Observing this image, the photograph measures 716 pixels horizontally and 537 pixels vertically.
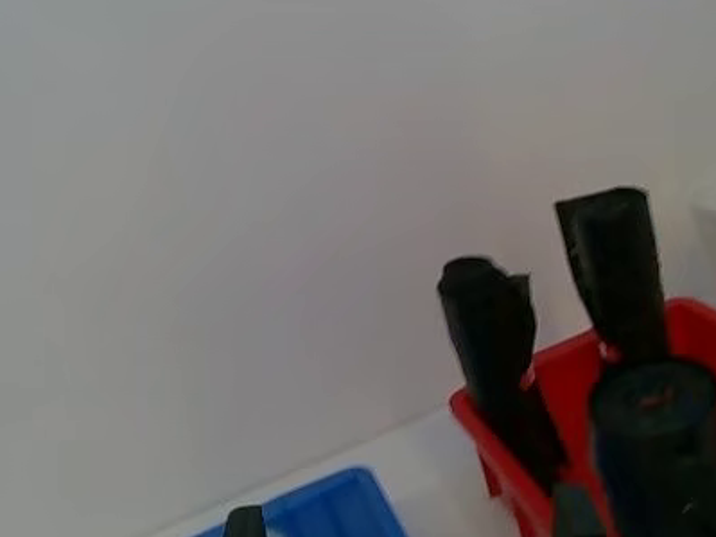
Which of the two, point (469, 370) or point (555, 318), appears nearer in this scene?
point (469, 370)

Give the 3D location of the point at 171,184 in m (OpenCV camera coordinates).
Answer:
(-0.117, -0.053, 0.451)

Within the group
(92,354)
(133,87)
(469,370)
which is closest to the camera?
(469,370)

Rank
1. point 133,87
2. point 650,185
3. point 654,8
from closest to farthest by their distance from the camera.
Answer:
1. point 133,87
2. point 654,8
3. point 650,185

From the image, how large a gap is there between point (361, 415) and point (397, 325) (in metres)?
0.075

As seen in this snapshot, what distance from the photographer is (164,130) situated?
44.1cm

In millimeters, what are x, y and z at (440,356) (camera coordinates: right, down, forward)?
(63, 67, 537)

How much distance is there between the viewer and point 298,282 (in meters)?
0.492

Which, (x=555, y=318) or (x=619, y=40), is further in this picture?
(x=555, y=318)

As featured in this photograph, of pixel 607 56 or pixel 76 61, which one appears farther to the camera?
pixel 607 56

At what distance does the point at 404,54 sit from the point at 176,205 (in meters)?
0.178

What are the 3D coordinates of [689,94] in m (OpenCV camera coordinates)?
(0.254, -0.133, 0.534)

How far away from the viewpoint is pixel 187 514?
0.517 m

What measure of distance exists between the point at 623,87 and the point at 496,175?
117 mm

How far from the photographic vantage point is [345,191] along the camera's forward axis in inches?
19.01

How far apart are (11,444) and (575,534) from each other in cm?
41.9

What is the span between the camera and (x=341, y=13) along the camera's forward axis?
450 millimetres

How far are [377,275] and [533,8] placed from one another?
0.698 ft

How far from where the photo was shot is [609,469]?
235 millimetres

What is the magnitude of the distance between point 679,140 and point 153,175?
1.285 feet

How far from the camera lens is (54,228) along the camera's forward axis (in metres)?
0.440

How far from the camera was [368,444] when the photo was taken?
0.536 meters

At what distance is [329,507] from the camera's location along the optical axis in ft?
1.300
